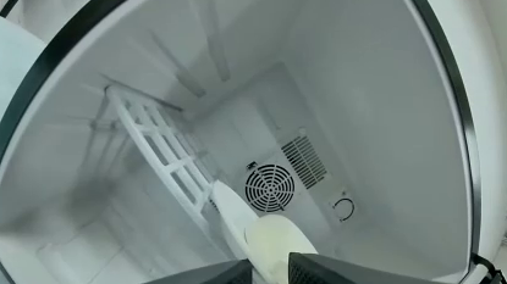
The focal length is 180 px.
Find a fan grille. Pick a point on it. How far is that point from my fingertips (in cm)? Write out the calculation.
Where the fingertips would meet: pixel (289, 249), depth ≈ 11.0 cm
Fan grille: pixel (268, 184), depth ≈ 28.3 cm
Ahead = object depth − fingertip depth = 28.3 − 11.0 = 17.3 cm
Right of the fingertips ≈ -2.1 cm
Down from the fingertips ≈ -2.2 cm
Straight-line distance = √(ahead² + right² + down²) = √(17.3² + (-2.1)² + (-2.2)²) = 17.6 cm
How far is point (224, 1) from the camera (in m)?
0.092
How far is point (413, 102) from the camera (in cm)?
12.2
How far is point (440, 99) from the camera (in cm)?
10.0
